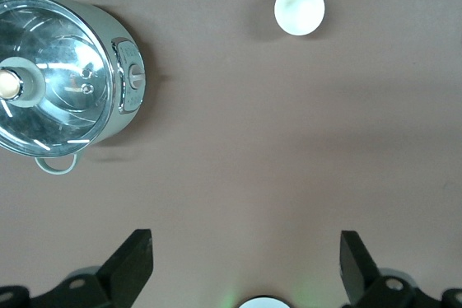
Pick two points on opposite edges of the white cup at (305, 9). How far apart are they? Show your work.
True span ≈ 7.8 cm
Edge pixels: (274, 9), (324, 9)
Span in the image = 324 − 274 = 50 px
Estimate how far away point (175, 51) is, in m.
0.587
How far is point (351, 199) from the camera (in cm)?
65.0
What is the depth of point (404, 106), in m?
0.604
